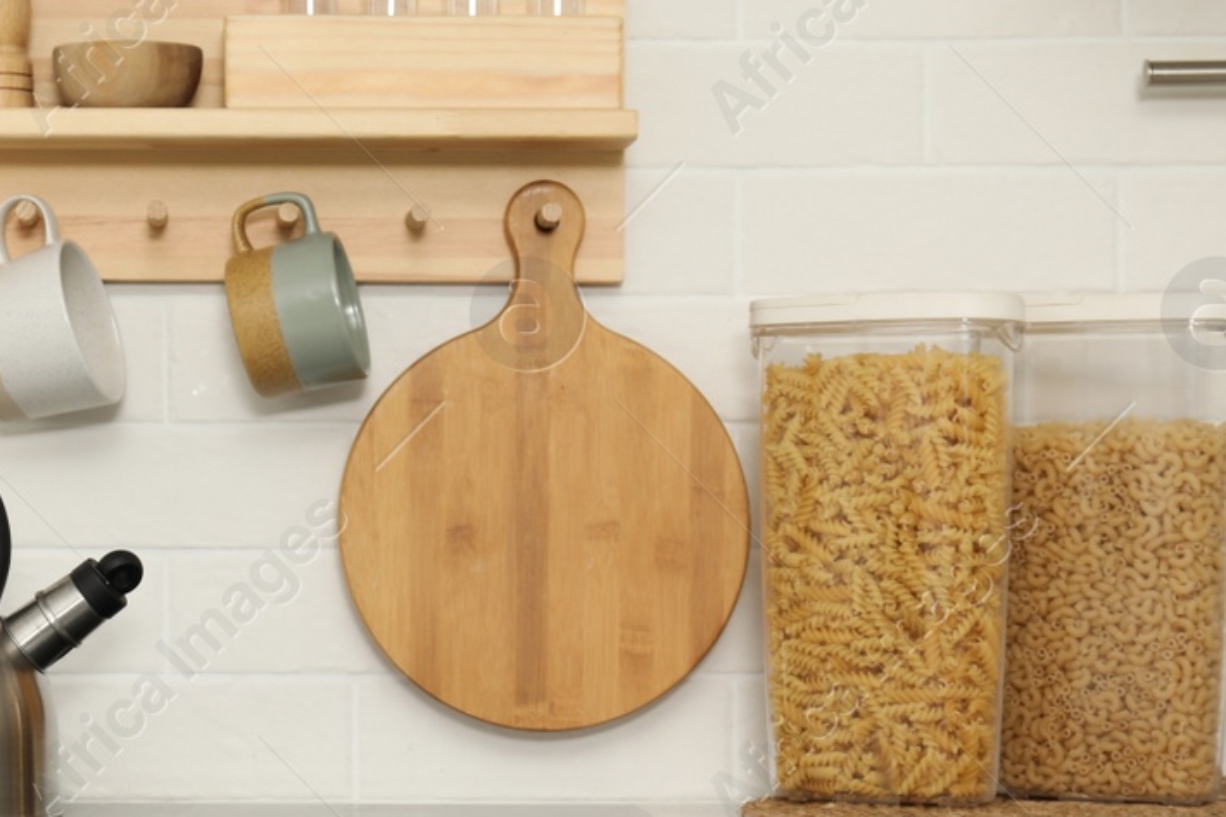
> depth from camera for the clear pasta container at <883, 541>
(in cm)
Approximately 159 cm.
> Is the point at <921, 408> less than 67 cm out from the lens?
No.
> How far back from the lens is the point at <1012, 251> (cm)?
Approximately 179 cm.
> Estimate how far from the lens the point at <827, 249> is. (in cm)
Approximately 179 cm.
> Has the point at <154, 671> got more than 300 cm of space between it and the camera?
No.
